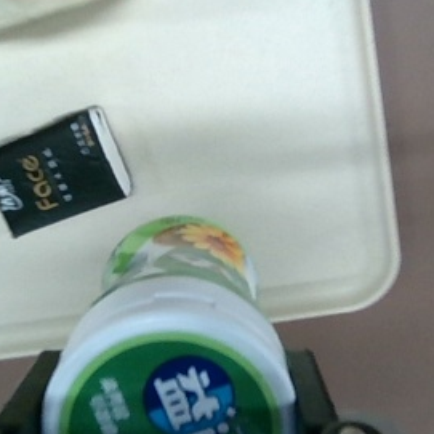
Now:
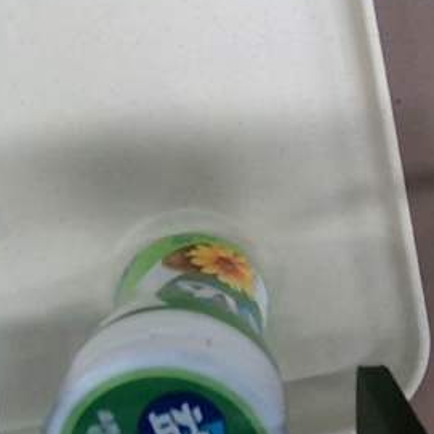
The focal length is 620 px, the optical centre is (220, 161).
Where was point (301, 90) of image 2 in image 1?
[335, 117]
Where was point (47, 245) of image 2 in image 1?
[187, 196]
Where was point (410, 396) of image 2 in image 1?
[386, 290]
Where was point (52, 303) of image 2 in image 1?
hidden
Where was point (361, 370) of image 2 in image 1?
on the gripper
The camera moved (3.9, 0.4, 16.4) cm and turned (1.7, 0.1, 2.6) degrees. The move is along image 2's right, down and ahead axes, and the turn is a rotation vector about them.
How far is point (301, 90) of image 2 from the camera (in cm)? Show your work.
Same point in image 1: (335, 117)
Lens distortion: small
With the camera's turn undone = (335, 117) rotated by (-1.7, -0.1, -2.6) degrees = (332, 130)
Disparity in y = 130 − 90 = 40 px
Pixels from centre = 130 − 161 = -31 px
Depth = (focal length × move down − pixels from centre × move ahead) / disparity = (620 × 0.4 − (-31) × 16.4) / 40 = (248 − (-508.4)) / 40 = 756.4 / 40 = 18.9 cm
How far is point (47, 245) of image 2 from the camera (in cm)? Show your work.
Same point in image 1: (187, 196)
Lens distortion: small
With the camera's turn undone = (187, 196) rotated by (-1.7, -0.1, -2.6) degrees = (188, 216)
Disparity in x = 188 − 47 = 141 px
Pixels from centre = 188 − 220 = -32 px
Depth = (focal length × move right − pixels from centre × move ahead) / disparity = (620 × 3.9 − (-32) × 16.4) / 141 = (2418 − (-524.8)) / 141 = 2942.8 / 141 = 20.9 cm
